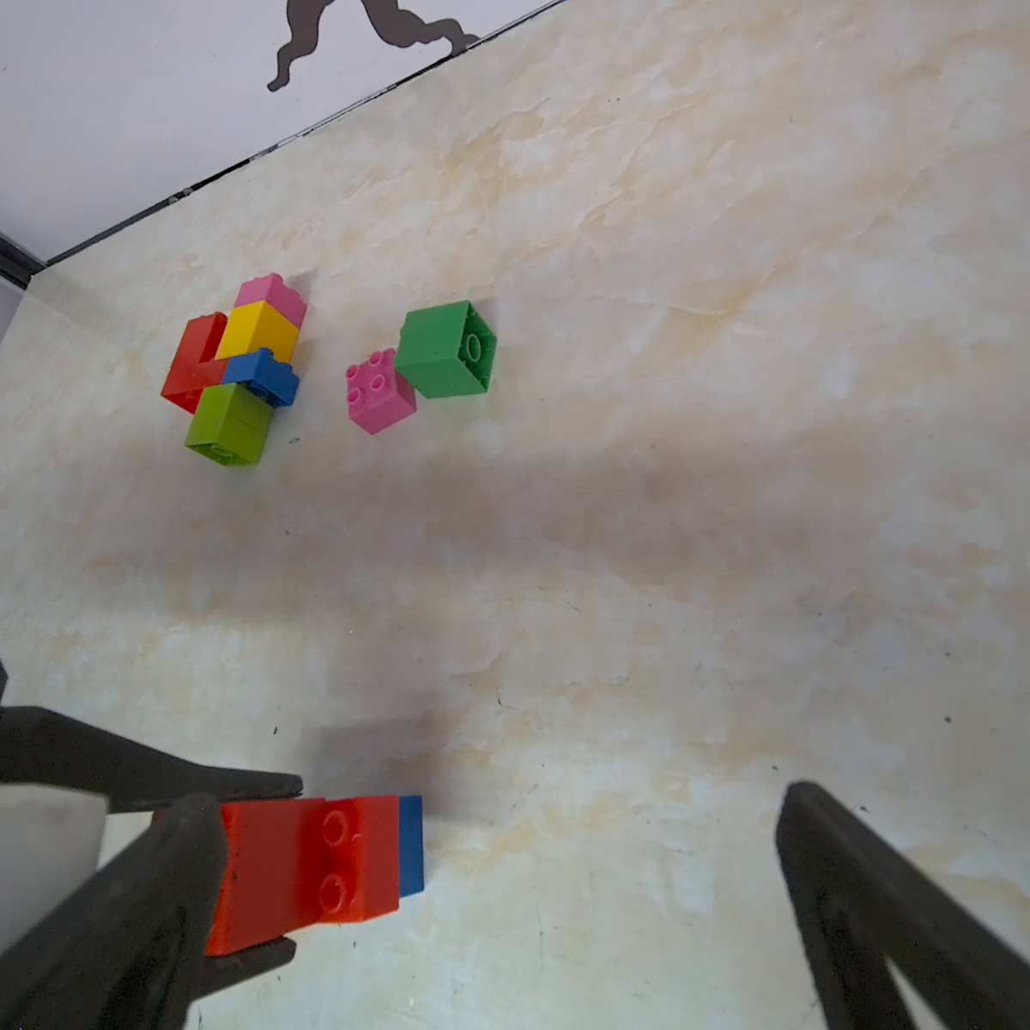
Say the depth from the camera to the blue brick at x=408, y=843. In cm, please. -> The blue brick at x=408, y=843 sits about 21.4 cm away.
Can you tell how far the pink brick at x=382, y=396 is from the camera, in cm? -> Estimated at 31.0 cm.
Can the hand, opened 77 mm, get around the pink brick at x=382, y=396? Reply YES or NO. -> YES
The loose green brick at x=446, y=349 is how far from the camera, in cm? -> Looks like 28.2 cm.
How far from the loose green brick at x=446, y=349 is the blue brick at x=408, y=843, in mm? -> Approximately 199 mm.
